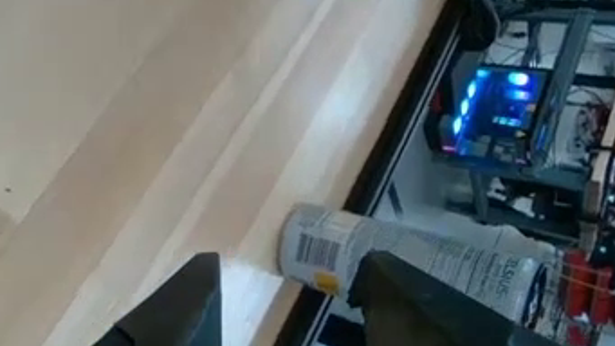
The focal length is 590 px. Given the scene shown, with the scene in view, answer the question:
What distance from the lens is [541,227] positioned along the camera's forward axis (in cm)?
343.3

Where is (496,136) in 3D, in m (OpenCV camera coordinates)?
(0.939, -0.185, 3.124)

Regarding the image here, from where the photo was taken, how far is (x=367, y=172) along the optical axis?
49.7 centimetres

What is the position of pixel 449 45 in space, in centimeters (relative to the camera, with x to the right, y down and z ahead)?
(13.1, -11.9, 57.8)

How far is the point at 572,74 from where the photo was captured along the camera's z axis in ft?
10.65

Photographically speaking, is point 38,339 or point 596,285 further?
point 596,285

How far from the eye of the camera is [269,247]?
391mm

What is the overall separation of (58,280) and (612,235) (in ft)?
11.68

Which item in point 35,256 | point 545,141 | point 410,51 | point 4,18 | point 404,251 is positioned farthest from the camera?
point 545,141

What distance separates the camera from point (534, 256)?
1.150 ft

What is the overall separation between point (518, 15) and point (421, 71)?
3.35 meters

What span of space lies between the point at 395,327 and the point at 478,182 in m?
3.43

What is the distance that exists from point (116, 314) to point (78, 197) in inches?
2.68

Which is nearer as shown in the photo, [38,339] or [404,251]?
[38,339]

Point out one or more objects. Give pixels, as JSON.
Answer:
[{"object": "white-labelled can", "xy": [412, 258]}]

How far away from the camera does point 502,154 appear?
3111 mm

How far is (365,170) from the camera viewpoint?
0.50 metres

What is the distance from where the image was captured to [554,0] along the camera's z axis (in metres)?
3.59
